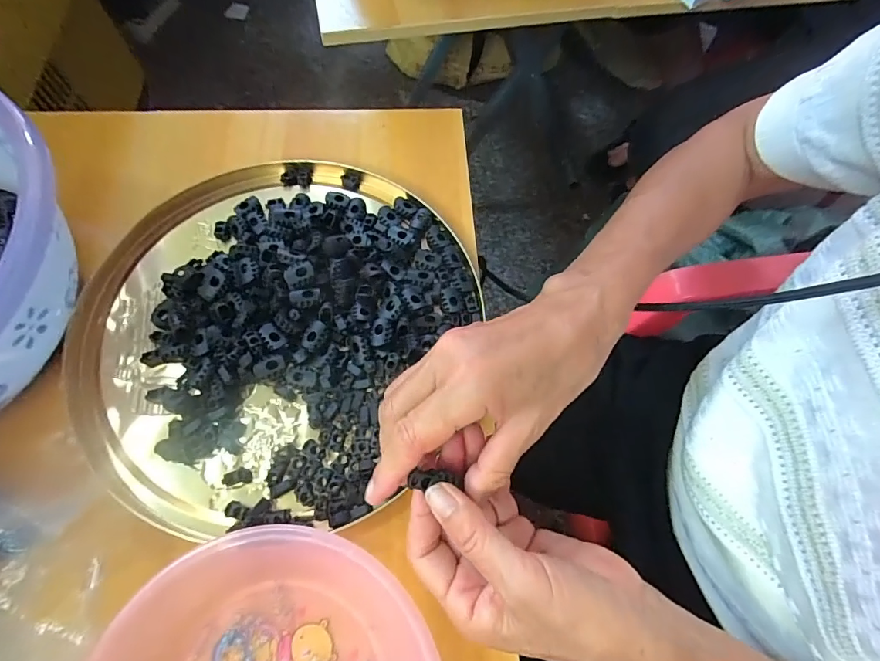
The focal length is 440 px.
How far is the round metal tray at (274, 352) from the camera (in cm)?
32.9
